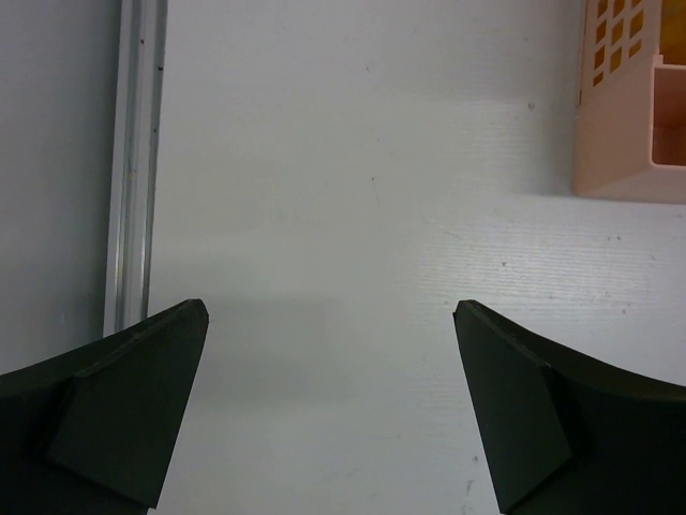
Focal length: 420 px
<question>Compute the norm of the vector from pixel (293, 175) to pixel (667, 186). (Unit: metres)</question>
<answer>0.262 m</answer>
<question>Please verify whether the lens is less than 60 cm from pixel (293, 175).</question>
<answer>yes</answer>
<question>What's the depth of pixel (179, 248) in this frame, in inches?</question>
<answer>12.9 in</answer>
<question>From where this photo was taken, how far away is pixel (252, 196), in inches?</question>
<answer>13.0 in</answer>
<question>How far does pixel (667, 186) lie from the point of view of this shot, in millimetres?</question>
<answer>276 mm</answer>
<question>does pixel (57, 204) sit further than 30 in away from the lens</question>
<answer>no</answer>
